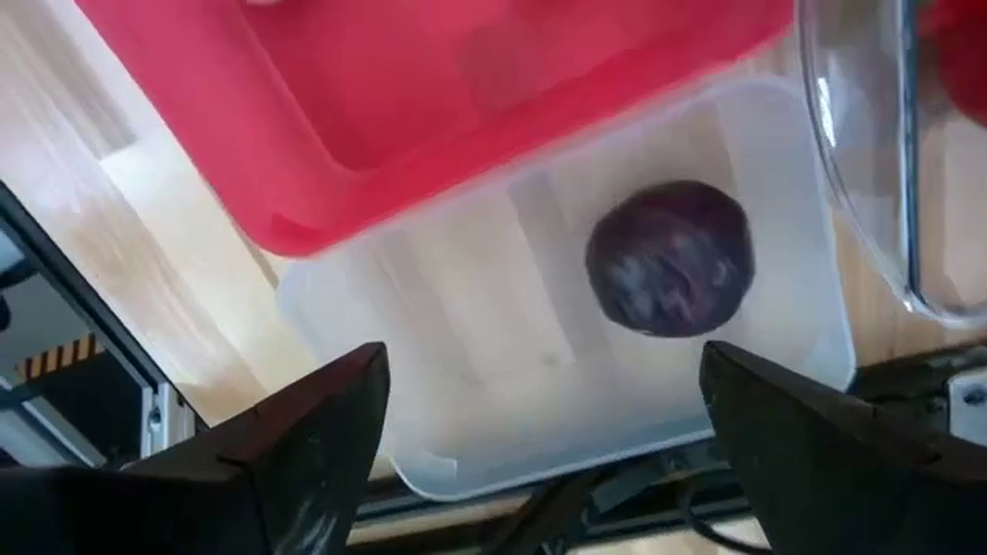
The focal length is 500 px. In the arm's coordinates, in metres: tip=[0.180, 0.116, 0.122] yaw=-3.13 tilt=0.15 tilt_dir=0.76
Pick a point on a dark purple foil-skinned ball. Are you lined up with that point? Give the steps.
Dark purple foil-skinned ball: at (670, 252)
Where the gripper would land: (556, 195)
Error right in the image: about 0.043 m
Error up in the image: about -0.008 m
Image right, in the arm's axes = (cos(yaw), sin(yaw)) = (cos(-3.13), sin(-3.13)) = (-1.000, -0.012)
Image up, in the arm's axes = (-sin(yaw), cos(yaw)) = (0.012, -1.000)
Move = error right * image right + error up * image up = 0.043 * (-1.000, -0.012) + (-0.008) * (0.012, -1.000) = (-0.043, 0.007) m
Goal = tip + move = (0.180, 0.116) + (-0.043, 0.007) = (0.137, 0.123) m
Distance to move = sqrt((-0.043)^2 + 0.007^2) = 0.044 m
Lined up (within 0.02 m)? 0.044 >= 0.02, so no
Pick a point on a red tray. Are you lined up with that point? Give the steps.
Red tray: at (341, 105)
Where the gripper would land: (556, 195)
Error right in the image: about -0.094 m
Error up in the image: about 0.037 m
Image right, in the arm's axes = (cos(yaw), sin(yaw)) = (cos(-3.13), sin(-3.13)) = (-1.000, -0.012)
Image up, in the arm's axes = (-sin(yaw), cos(yaw)) = (0.012, -1.000)
Move = error right * image right + error up * image up = -0.094 * (-1.000, -0.012) + 0.037 * (0.012, -1.000) = (0.094, -0.036) m
Goal = tip + move = (0.180, 0.116) + (0.094, -0.036) = (0.274, 0.080) m
Distance to move = sqrt(0.094^2 + (-0.036)^2) = 0.101 m
Lined up (within 0.02 m)? 0.101 >= 0.02, so no
